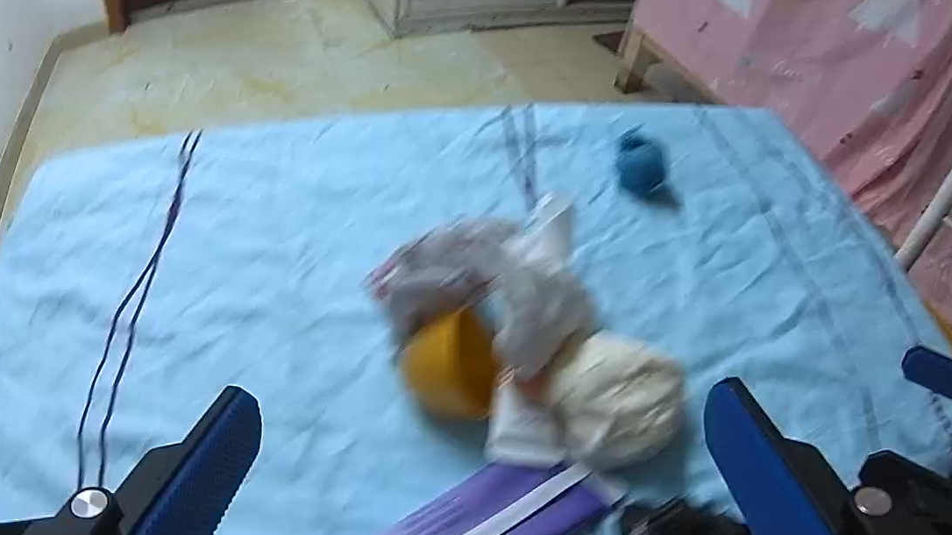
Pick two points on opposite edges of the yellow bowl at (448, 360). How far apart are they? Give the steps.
True size ≈ 3.8 cm
Opposite edges: (433, 322), (472, 418)
Size in pixels = √((472 - 433)² + (418 - 322)²) = 104 px
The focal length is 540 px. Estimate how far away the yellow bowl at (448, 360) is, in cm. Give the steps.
Distance = focal length · true size / size in pixels = 540 · 3.8 / 104 = 19.7 cm
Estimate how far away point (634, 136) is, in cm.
31.5
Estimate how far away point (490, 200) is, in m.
0.30
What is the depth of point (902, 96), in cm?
98.3
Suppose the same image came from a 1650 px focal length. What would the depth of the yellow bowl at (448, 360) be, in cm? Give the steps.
Distance = focal length · true size / size in pixels = 1650 · 3.8 / 104 = 60.3 cm
